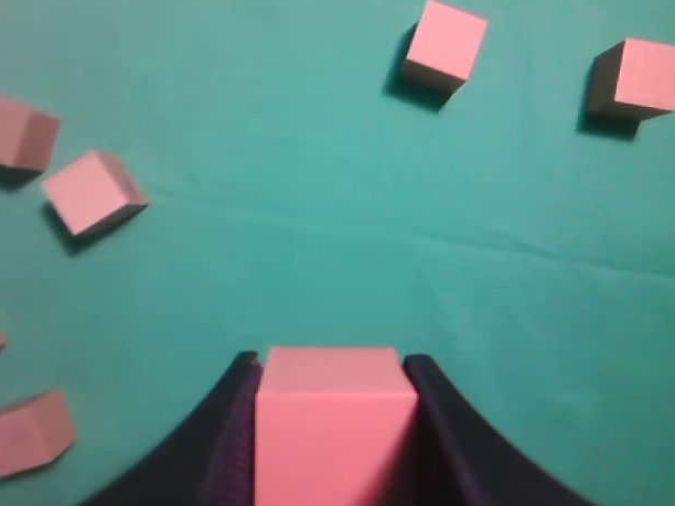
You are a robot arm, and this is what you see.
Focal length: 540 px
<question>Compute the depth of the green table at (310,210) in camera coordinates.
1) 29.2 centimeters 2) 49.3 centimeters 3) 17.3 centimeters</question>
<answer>1) 29.2 centimeters</answer>
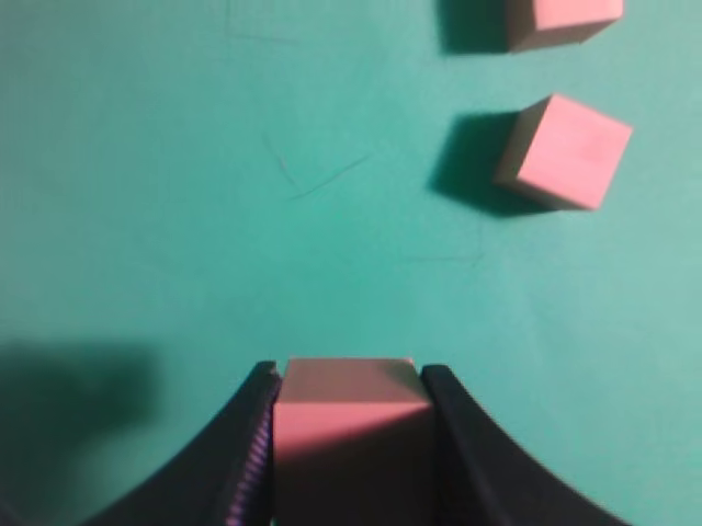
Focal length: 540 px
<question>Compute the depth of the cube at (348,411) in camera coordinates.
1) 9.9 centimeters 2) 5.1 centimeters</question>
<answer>1) 9.9 centimeters</answer>
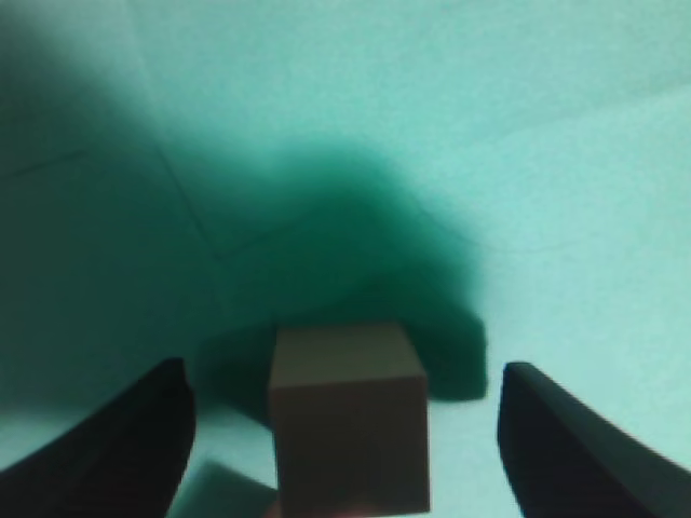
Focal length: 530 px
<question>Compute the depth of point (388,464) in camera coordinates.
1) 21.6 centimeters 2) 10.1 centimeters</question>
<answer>2) 10.1 centimeters</answer>
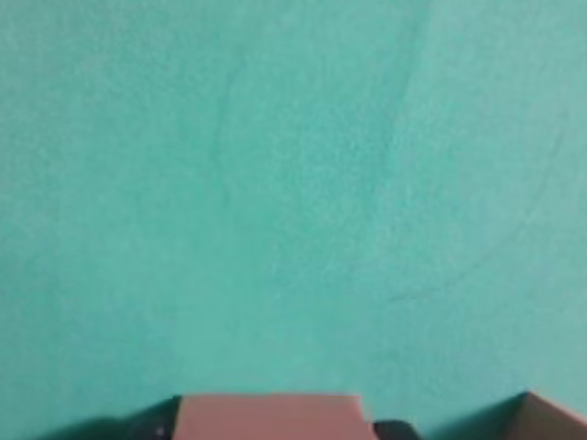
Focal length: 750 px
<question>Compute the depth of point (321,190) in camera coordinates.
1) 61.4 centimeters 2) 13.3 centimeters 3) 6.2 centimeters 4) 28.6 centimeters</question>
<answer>2) 13.3 centimeters</answer>
